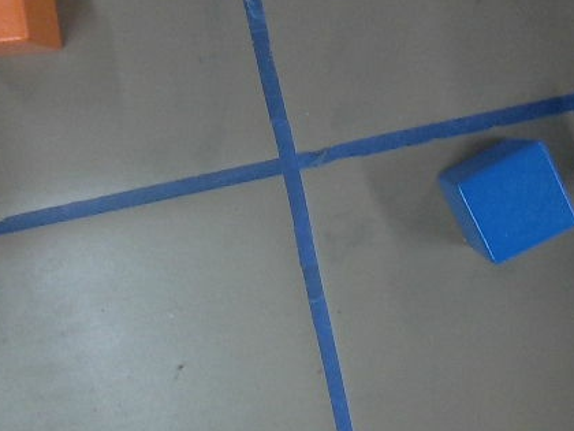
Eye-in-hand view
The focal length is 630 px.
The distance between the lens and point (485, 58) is 36.7 cm.
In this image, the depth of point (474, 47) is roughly 36.6 cm.
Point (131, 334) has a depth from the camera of 39.6 cm.
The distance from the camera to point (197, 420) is 40.4 cm.
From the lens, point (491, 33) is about 36.5 cm away.
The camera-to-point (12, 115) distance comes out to 37.7 cm.
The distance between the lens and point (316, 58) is 36.9 cm.
